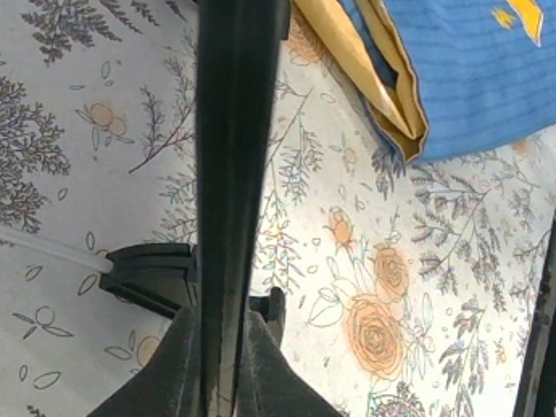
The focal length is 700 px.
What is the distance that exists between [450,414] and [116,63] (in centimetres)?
23.4

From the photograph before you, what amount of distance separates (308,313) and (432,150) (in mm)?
149

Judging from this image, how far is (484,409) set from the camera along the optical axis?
1.222ft

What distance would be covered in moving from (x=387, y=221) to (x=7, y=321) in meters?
0.219

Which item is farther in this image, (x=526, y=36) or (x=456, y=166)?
(x=526, y=36)

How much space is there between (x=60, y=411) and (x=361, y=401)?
145 millimetres

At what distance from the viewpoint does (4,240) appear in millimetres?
222

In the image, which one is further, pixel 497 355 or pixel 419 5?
pixel 419 5

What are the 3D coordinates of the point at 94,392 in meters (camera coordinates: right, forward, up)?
(-0.061, 0.224, -0.061)

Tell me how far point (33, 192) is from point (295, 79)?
17.1 cm

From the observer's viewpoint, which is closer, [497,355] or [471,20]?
[497,355]

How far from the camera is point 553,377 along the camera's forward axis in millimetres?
429

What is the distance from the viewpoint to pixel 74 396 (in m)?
0.219

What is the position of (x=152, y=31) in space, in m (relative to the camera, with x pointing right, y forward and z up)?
(-0.056, 0.306, 0.078)

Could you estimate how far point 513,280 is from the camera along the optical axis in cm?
44.6

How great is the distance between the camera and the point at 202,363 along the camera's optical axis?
4.00 inches

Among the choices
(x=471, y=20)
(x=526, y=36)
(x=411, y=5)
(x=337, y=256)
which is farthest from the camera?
(x=526, y=36)

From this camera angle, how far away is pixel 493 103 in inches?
19.40

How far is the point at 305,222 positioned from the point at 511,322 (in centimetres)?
17.2

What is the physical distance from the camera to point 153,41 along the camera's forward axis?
11.96 inches

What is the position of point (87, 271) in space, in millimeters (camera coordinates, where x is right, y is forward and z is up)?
(-67, 240, -22)

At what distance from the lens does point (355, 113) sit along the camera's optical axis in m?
0.392

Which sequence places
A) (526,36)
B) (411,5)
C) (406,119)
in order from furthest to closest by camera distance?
(526,36) → (411,5) → (406,119)
